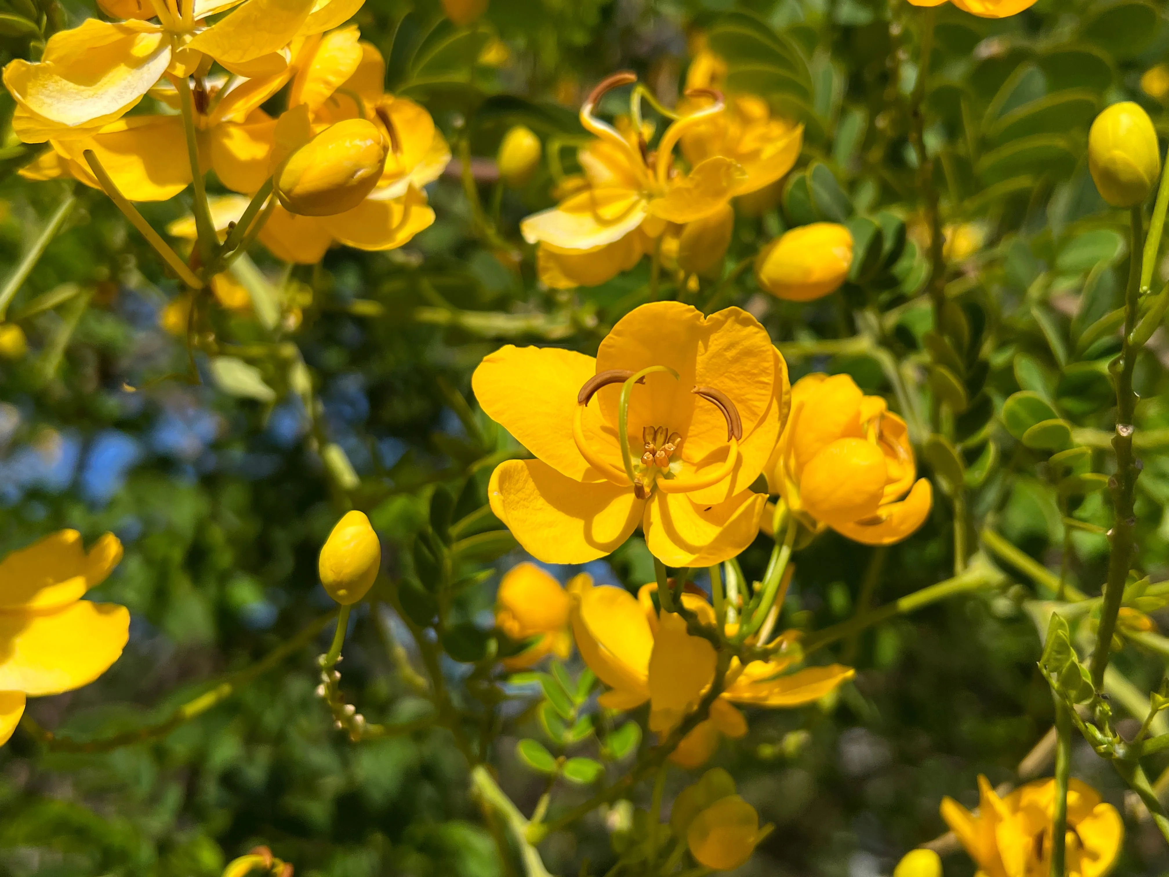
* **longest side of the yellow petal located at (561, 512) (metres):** 0.020
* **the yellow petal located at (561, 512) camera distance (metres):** 0.173
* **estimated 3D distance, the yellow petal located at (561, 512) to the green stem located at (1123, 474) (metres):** 0.071
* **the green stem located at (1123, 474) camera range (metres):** 0.156
